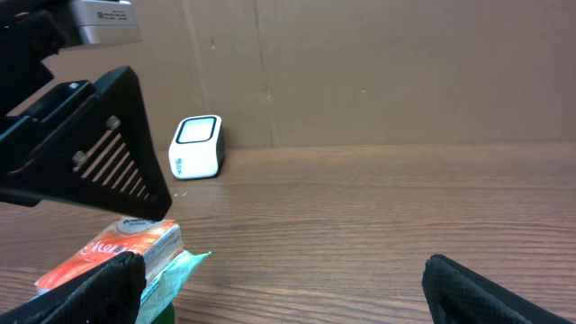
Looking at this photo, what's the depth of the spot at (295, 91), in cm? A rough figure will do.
~59 centimetres.
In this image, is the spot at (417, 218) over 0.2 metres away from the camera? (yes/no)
Yes.
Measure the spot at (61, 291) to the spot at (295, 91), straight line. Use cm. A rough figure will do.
~56 centimetres.
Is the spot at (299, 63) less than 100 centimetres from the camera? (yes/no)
Yes.
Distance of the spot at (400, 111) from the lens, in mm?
~567 millimetres.
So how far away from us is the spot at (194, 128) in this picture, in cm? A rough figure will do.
~58 centimetres.
